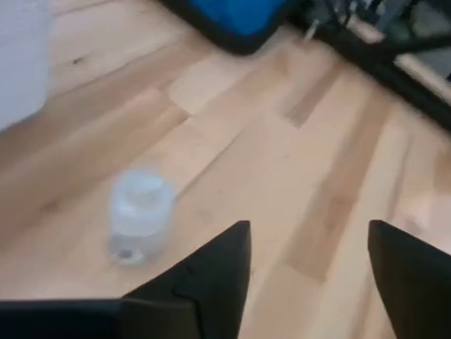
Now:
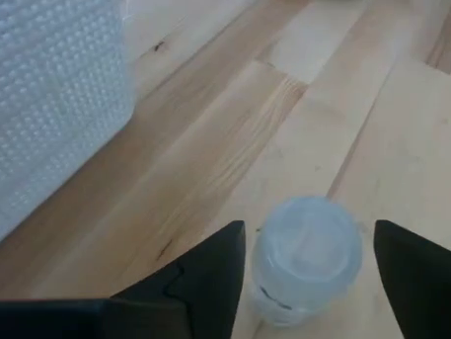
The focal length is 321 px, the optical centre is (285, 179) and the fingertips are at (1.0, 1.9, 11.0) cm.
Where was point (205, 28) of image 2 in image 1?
[121, 55]
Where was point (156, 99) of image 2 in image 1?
[66, 99]
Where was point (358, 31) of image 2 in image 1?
[241, 85]
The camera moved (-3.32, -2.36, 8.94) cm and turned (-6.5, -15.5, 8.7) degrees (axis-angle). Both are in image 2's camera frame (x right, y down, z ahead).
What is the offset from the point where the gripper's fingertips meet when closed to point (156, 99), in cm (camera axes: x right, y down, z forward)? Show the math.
In image 1: (66, 99)
Lens distortion: small
With the camera's turn undone = (66, 99) rotated by (6.5, 15.5, -8.7) degrees = (161, 97)
Disparity in x = 161 - 156 = 5 px, too small to triangulate
Depth by eye ≈ 19.6 cm
Right of the camera = (x - centre x) × depth / focal length = (156 - 285) × 19.6 / 321 = -7.9 cm
Down from the camera = (y - centre y) × depth / focal length = (99 - 179) × 19.6 / 321 = -4.9 cm
From the fingertips = (right, down, depth) - fingertips = (-7.9, -4.9, 19.6) - (1.0, 1.9, 11.0) = (-8.9, -6.8, 8.6) cm
Between the fingers? no
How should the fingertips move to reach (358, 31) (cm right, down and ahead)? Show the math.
In image 1: (241, 85)
Lens distortion: small
With the camera's turn undone = (241, 85) rotated by (6.5, 15.5, -8.7) degrees = (311, 46)
Disparity in x = 311 - 358 = -47 px
Pixels from centre = 311 - 285 = 26 px
Depth = (focal length × move right - pixels from centre × move ahead) / disparity = (321 × (-3.32) - 26 × 8.94) / (-47) = (-1065.72 - 232.44) / (-47) = -1298.16 / (-47) = 27.6 cm
Right of the camera ≈ 6.4 cm
Down from the camera ≈ -12.9 cm
From the fingertips = (right, down, depth) - fingertips = (6.4, -12.9, 27.6) - (1.0, 1.9, 11.0) = (5.4, -14.8, 16.6) cm
Between the fingers? no
